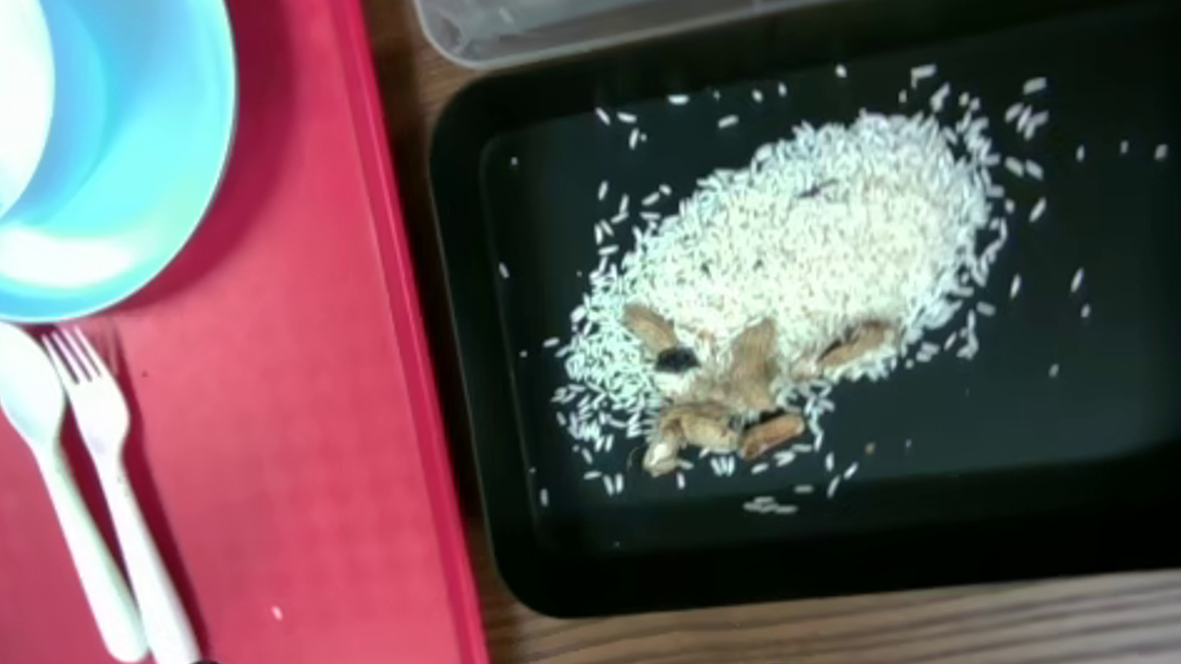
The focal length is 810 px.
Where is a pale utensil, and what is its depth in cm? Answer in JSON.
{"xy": [26, 380], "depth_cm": 34.4}
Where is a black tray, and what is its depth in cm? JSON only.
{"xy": [1089, 470], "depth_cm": 28.2}
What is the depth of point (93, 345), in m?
0.34
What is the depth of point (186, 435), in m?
0.34
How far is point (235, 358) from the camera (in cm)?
33.3
